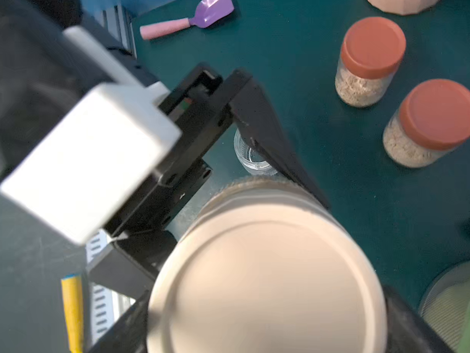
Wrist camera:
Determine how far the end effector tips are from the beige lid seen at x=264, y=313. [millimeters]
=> 12mm
